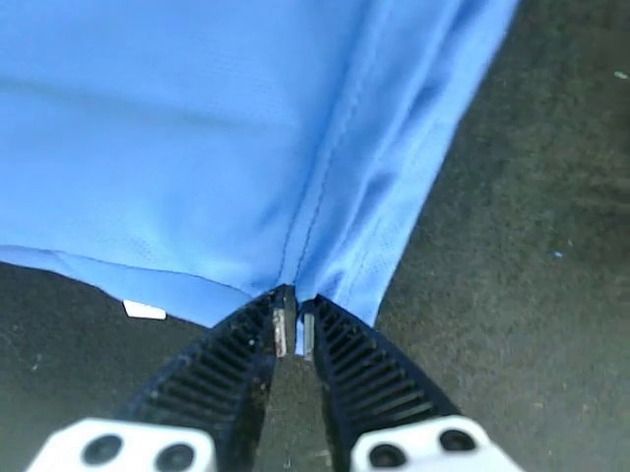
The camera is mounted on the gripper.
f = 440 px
**Question:** Please report the distance between the lens and point (227, 391). [millimeters] Number only.
**Answer:** 92

**Question:** Can you tell how far point (289, 309) is from the camera in millimeters? Number only.
**Answer:** 128

**Question:** Does point (520, 183) lie beyond 80mm of the camera? (yes/no)
**Answer:** Yes

